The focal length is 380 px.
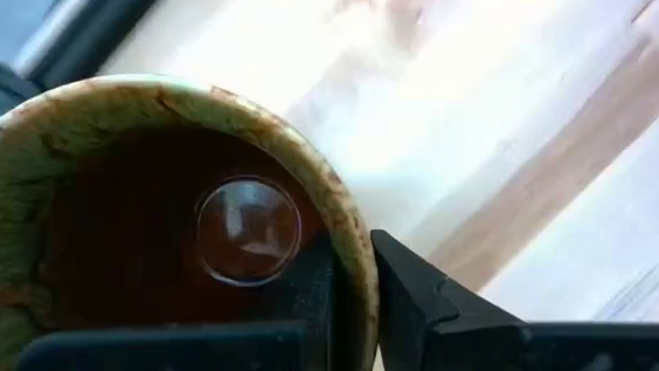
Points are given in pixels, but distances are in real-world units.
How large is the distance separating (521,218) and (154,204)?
0.165 meters

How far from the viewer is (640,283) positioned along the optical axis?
0.177 m

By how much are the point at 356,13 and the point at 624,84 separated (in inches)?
5.30

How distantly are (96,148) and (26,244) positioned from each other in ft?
0.108

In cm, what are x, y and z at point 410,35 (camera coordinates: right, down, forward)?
(4.2, -7.8, 19.7)

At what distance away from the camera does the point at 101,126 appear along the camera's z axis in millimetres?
92

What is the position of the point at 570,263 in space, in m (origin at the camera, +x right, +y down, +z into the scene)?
(0.114, 0.037, 0.181)

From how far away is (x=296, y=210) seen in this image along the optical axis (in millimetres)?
150

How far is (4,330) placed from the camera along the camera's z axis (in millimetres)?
94

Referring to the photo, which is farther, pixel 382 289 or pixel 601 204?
pixel 601 204

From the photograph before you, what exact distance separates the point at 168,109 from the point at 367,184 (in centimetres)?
12.4

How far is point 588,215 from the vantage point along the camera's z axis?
7.15 inches

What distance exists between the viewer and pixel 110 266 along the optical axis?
125mm

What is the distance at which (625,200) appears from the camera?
18.0 centimetres

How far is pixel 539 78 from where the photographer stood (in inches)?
7.40

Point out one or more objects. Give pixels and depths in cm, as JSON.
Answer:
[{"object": "mottled green-brown mug", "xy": [161, 221], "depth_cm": 14.1}]

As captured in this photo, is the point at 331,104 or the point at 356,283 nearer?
the point at 356,283

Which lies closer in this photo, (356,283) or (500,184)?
(356,283)
